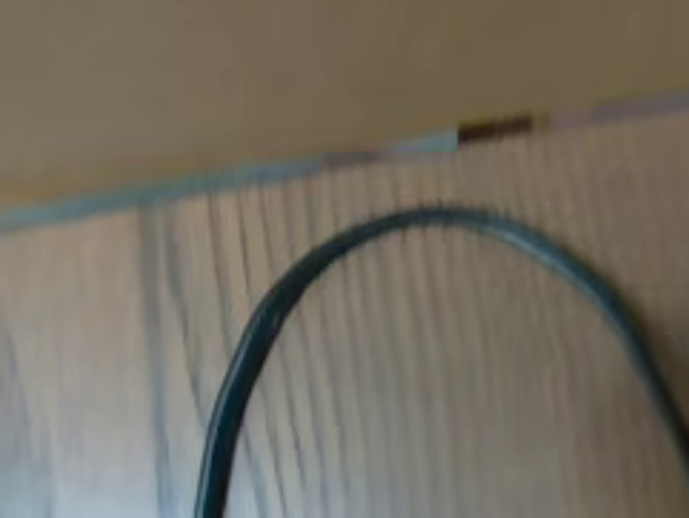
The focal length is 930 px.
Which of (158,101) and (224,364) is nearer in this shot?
(158,101)

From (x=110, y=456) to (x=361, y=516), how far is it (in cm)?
6.9

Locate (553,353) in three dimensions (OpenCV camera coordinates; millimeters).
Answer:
(52, 23, 227)

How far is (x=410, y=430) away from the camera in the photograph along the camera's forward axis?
229 millimetres

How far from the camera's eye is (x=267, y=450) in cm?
23.5

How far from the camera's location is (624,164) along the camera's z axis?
0.771ft

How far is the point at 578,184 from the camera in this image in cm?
23.6

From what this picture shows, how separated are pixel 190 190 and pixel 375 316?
0.063 metres

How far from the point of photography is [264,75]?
208 mm

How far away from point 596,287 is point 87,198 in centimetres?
13.9

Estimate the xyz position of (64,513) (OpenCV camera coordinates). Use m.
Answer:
(-0.073, 0.067, 0.242)

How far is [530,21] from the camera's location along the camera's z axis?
193mm

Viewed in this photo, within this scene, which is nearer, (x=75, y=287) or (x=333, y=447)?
(x=333, y=447)

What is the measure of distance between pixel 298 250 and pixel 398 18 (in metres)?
0.078

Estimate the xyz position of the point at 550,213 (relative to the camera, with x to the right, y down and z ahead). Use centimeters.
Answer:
(5.2, -1.1, 23.6)

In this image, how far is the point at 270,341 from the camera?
24.2 cm

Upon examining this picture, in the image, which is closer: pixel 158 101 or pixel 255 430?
pixel 158 101

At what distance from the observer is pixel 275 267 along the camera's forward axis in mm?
246

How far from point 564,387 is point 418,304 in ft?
0.137

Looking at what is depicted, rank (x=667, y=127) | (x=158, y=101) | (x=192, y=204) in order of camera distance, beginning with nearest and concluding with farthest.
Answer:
(x=158, y=101), (x=667, y=127), (x=192, y=204)

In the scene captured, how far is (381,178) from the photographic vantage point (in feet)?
0.809

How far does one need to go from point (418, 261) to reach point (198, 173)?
2.58 inches

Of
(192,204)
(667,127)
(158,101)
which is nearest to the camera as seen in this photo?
(158,101)
